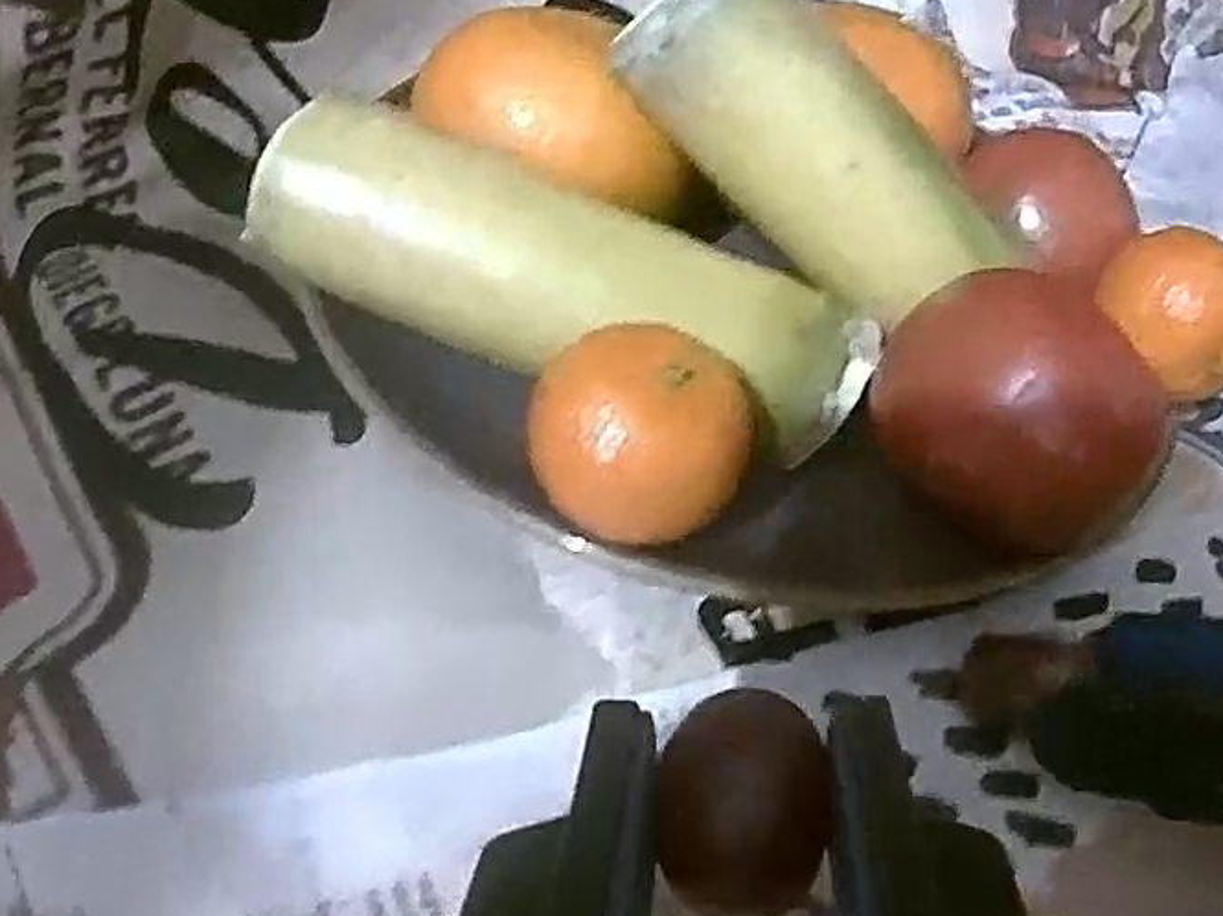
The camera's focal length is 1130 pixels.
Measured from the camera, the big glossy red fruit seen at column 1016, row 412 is 17cm away.
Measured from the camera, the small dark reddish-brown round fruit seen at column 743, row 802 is 11cm away.
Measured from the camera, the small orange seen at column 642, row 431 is 16cm away.
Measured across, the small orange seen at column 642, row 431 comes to 3cm.
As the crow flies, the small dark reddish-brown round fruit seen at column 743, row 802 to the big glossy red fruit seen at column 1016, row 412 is 9cm.
